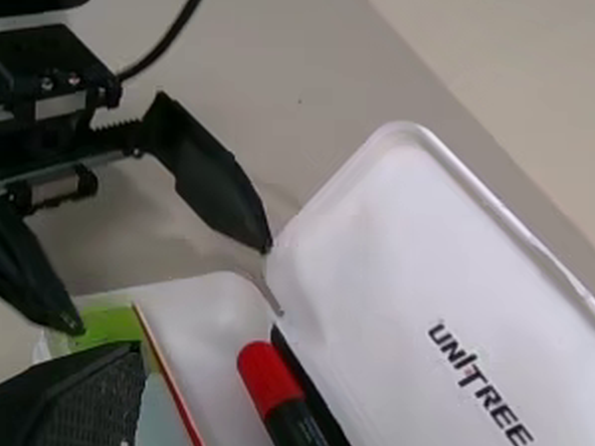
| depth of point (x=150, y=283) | 34.3cm |
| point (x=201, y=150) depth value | 30.3cm |
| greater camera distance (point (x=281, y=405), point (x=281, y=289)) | point (x=281, y=289) |
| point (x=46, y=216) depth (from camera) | 36.1cm |
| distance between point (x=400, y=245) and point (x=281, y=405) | 7.3cm |
